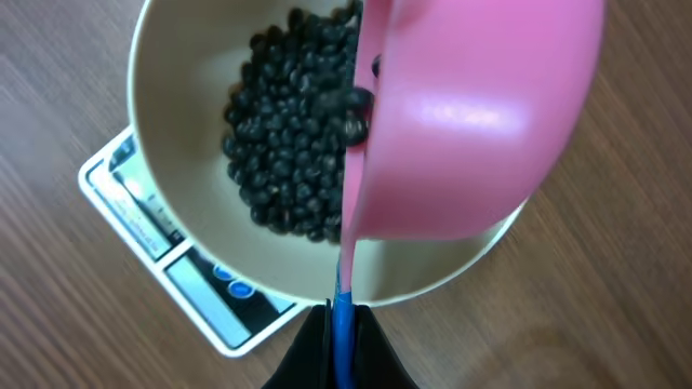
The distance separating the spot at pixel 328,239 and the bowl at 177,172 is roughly 0.08 meters.
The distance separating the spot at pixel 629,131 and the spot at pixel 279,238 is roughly 0.27 meters.
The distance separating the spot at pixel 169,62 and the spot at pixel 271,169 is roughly 0.07 meters.
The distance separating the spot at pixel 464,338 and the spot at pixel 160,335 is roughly 0.21 meters.
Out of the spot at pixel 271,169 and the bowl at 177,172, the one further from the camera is the spot at pixel 271,169.
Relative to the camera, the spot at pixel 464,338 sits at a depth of 0.25 meters.
